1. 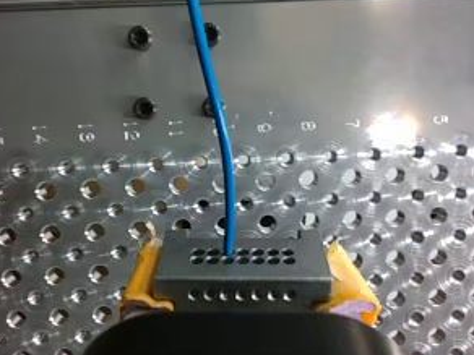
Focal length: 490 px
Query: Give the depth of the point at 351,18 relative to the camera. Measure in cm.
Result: Approximately 21.8 cm
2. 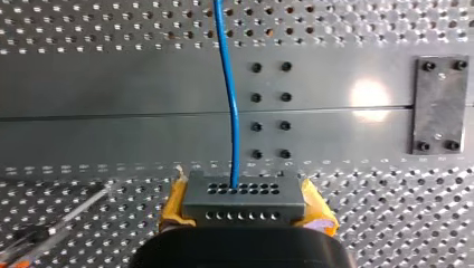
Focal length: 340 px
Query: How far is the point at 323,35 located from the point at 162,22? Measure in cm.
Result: Approximately 16.1 cm
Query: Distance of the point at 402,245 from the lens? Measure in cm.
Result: Approximately 37.4 cm
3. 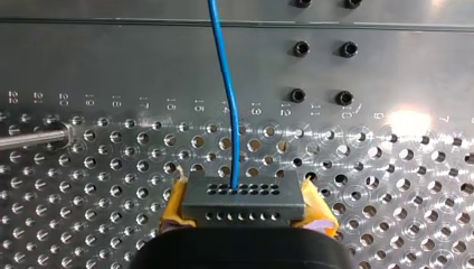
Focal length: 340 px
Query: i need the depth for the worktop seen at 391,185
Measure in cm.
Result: Approximately 22.6 cm
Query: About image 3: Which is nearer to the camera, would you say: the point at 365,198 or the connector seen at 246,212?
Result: The connector seen at 246,212
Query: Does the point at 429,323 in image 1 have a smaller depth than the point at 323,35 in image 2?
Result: Yes
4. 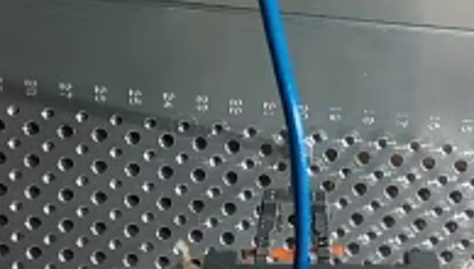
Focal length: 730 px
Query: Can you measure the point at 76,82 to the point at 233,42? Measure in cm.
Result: Approximately 9.5 cm
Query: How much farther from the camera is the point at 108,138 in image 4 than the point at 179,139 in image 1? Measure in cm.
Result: 23.2 cm
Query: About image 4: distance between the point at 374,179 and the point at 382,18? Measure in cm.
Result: Approximately 9.7 cm
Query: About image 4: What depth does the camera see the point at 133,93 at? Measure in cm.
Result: Approximately 44.6 cm
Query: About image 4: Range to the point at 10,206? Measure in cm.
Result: Approximately 46.9 cm
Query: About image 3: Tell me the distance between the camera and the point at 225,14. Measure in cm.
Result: Approximately 22.4 cm
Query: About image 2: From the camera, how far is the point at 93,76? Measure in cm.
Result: Approximately 34.8 cm
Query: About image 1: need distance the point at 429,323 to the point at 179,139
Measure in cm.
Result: Approximately 14.9 cm
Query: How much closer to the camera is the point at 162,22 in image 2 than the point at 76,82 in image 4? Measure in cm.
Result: 11.0 cm
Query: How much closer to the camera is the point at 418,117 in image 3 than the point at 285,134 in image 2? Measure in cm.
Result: 13.6 cm
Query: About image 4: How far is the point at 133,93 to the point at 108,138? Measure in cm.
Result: Approximately 3.1 cm
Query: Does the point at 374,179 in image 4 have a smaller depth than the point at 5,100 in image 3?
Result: No
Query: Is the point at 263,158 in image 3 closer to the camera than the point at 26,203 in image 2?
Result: Yes
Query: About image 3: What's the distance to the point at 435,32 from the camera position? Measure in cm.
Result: Approximately 21.1 cm
